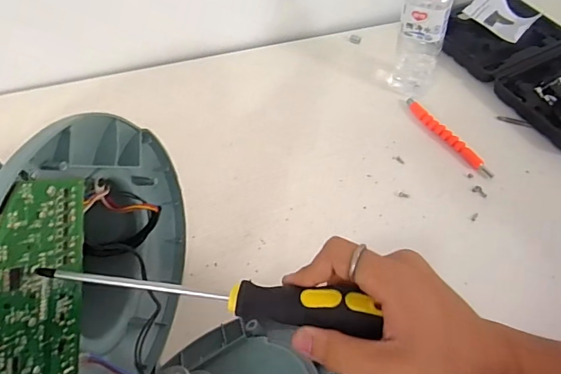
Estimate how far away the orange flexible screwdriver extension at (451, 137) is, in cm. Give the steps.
Endpoints: (406, 101), (493, 177)
Real size ≈ 16.2 cm
Size in the image = √((493 − 406)² + (177 − 101)²) = 116 px
Focal length ≈ 440 px
Depth = focal length × real size / size in the image = 440 × 16.2 / 116 = 61.4 cm
